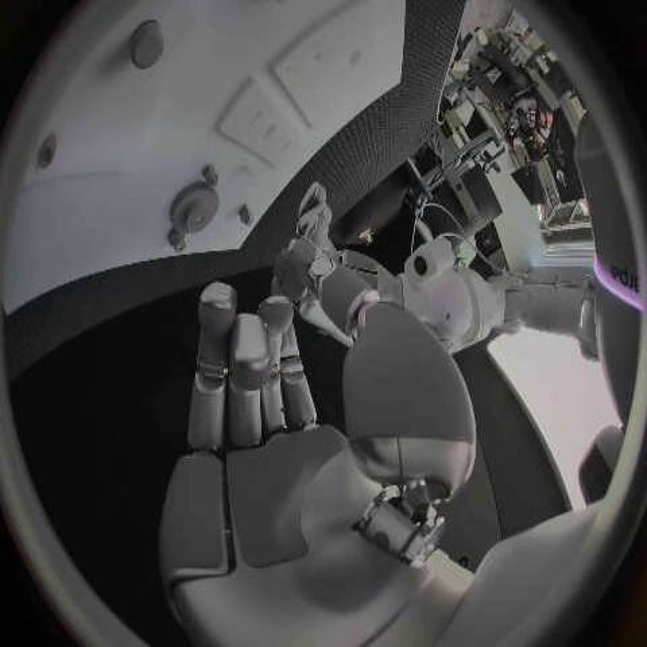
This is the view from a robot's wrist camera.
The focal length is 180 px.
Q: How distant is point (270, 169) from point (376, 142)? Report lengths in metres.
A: 0.259 meters.
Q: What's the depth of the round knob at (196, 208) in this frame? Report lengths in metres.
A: 0.158 meters.
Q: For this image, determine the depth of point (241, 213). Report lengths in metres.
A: 0.243 meters.
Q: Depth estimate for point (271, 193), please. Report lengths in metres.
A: 0.267 meters.
